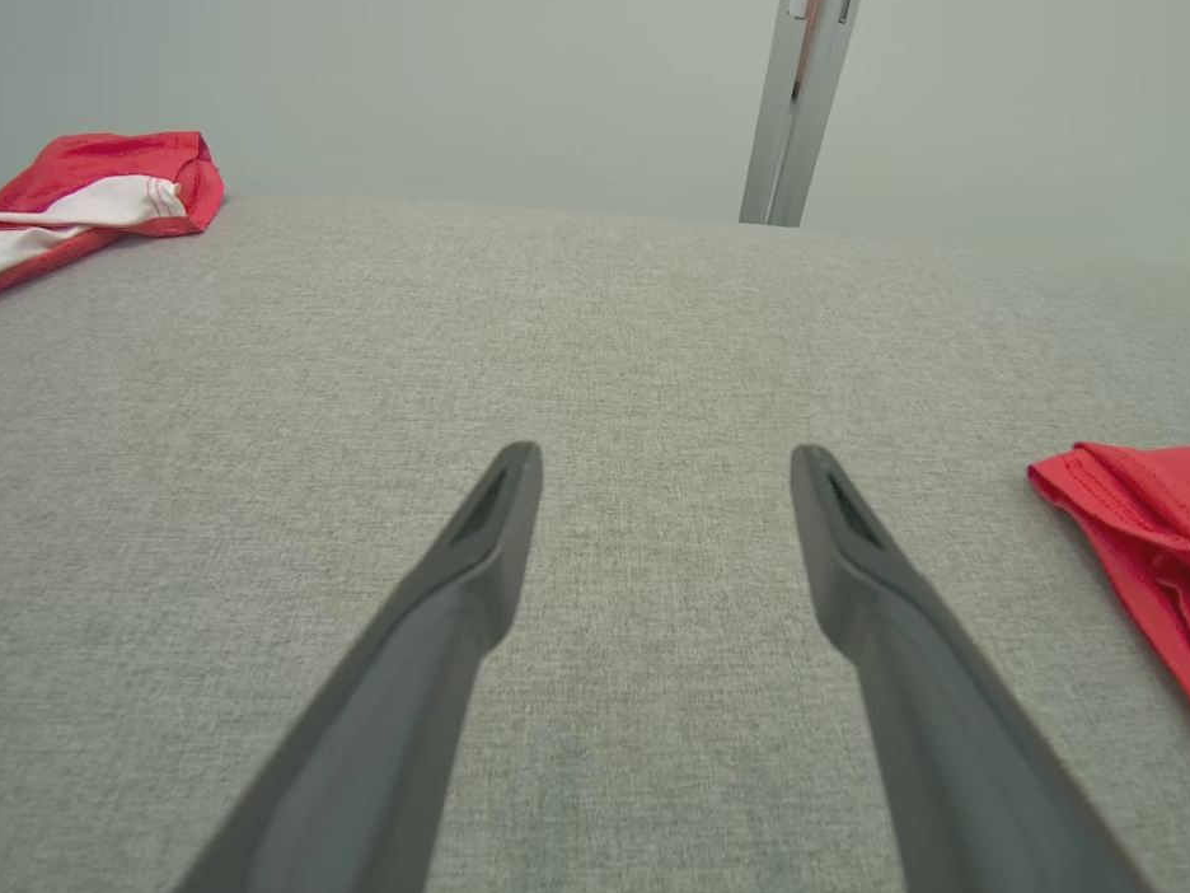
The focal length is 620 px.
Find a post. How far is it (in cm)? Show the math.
Position in the image: (795, 107)
Edge pixels: (762, 97), (828, 114)
Size in the image = √((828 − 762)² + (114 − 97)²) = 68 px
Physical size ≈ 7.6 cm
Distance from the camera = focal length × physical size ÷ size in the image = 620 × 7.6 ÷ 68 = 69.3 cm
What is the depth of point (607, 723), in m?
0.160
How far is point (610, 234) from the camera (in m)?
0.384
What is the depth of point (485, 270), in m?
0.322
